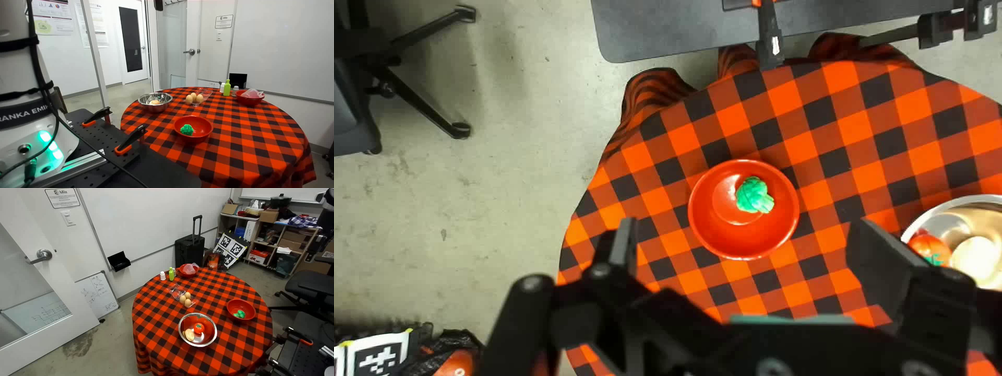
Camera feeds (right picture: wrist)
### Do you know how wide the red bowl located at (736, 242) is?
6.6in

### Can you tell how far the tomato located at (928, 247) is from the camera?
Depth: 22.6in.

